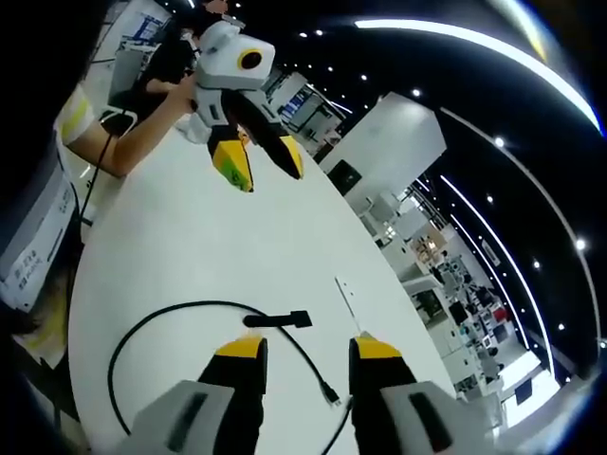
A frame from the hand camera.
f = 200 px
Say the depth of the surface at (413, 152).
256.9 cm.
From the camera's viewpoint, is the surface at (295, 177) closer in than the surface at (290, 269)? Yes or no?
Yes.
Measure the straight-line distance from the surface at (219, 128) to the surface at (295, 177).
9.2 cm.
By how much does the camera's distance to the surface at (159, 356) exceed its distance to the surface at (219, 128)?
2.2 cm.
